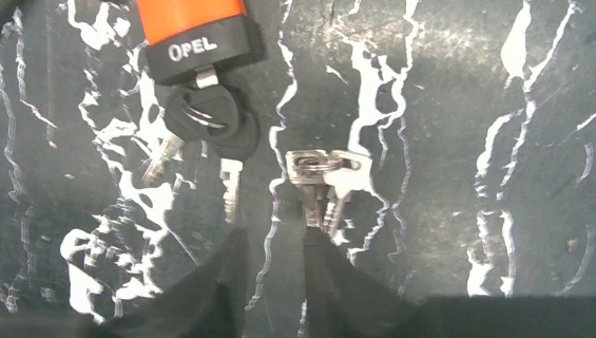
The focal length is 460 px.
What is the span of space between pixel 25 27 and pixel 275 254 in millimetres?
161

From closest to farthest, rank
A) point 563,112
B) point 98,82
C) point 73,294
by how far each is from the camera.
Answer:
point 563,112 < point 98,82 < point 73,294

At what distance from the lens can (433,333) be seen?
39 mm

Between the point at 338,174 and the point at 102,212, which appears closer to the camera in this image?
the point at 338,174

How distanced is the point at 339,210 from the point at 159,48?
0.103m

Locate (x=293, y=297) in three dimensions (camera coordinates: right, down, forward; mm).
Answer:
(-2, 62, 219)

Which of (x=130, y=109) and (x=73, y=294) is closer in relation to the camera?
(x=130, y=109)

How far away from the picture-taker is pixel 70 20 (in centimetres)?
21.0

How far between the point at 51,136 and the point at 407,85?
17.2 centimetres

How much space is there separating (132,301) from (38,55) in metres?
0.131

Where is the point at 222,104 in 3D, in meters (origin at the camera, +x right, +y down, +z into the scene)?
(-0.032, -0.027, 0.189)

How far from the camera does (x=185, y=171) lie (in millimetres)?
215

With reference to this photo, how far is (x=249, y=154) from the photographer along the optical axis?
8.10 inches

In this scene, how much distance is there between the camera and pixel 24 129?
0.736 ft

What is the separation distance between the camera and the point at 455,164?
0.643 ft

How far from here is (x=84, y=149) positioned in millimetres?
221

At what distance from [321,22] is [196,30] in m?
0.052

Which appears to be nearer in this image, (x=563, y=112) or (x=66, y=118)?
(x=563, y=112)

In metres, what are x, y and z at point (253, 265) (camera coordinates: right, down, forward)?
(-0.022, 0.047, 0.219)

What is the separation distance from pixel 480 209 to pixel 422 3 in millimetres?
89

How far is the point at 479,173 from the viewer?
0.641ft

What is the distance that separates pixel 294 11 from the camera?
0.194 meters

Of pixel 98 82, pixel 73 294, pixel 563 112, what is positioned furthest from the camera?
pixel 73 294
